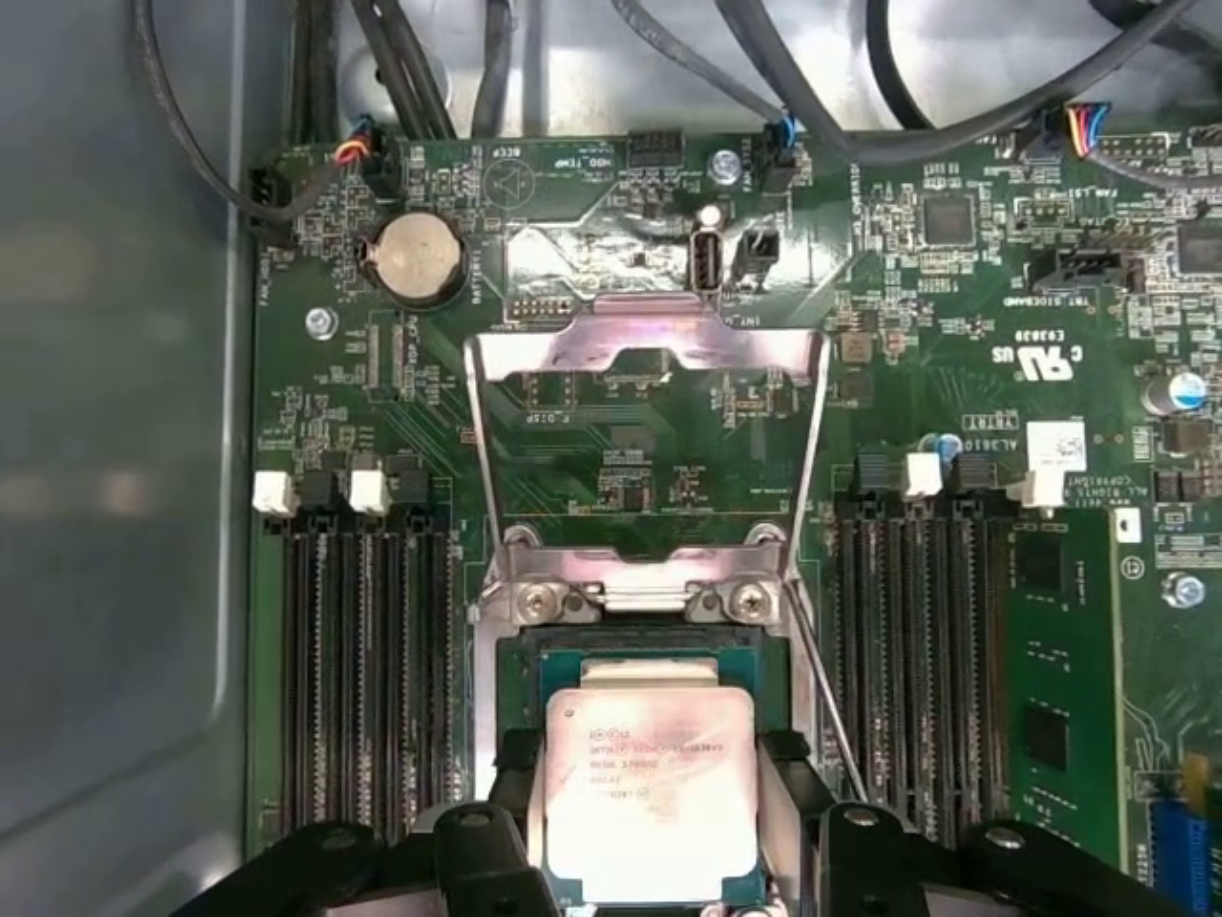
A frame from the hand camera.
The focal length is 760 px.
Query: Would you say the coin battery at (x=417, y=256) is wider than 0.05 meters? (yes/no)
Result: No.
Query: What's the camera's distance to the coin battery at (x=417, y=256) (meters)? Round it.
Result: Approx. 0.17 meters.
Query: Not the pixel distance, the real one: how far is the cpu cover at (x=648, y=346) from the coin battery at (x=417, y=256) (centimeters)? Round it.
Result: Approx. 6 centimeters.
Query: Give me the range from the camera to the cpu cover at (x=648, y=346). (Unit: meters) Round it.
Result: Approx. 0.17 meters.
